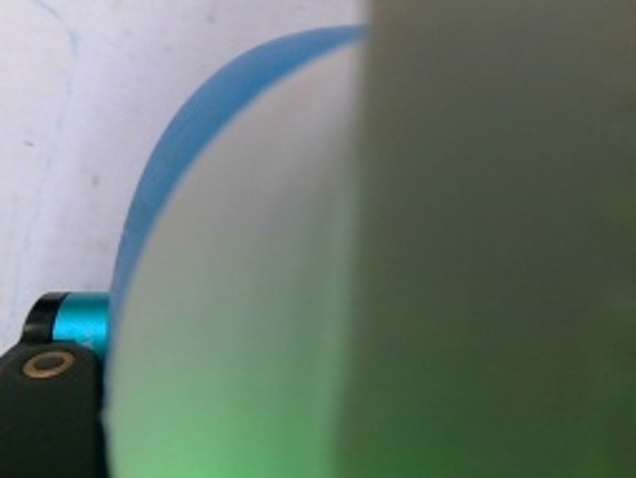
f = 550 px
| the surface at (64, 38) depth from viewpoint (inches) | 11.0 |
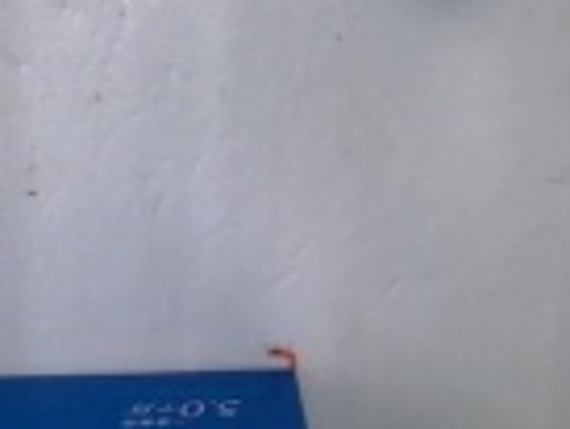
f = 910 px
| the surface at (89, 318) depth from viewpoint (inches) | 11.0 |
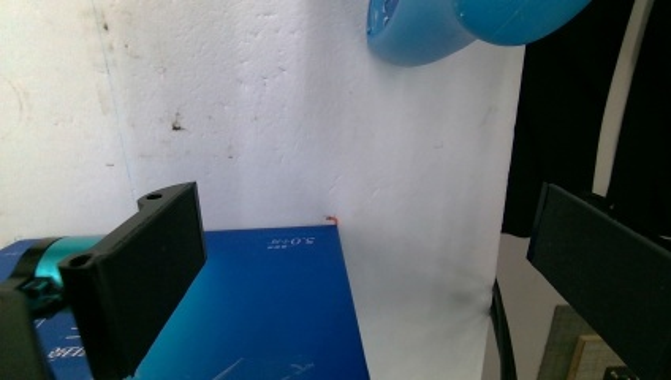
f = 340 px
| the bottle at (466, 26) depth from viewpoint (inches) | 4.4 |
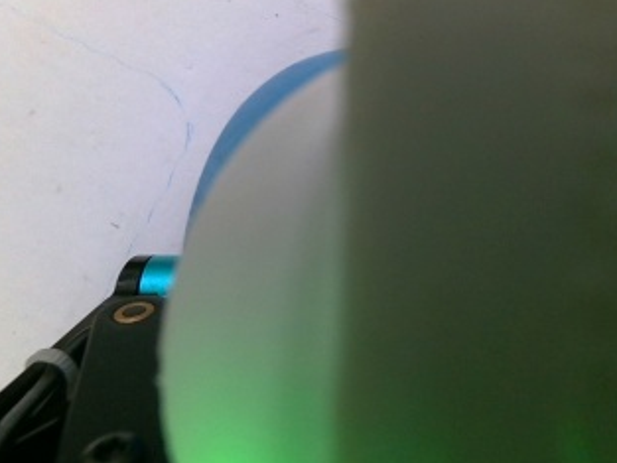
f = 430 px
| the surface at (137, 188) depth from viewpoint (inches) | 8.6 |
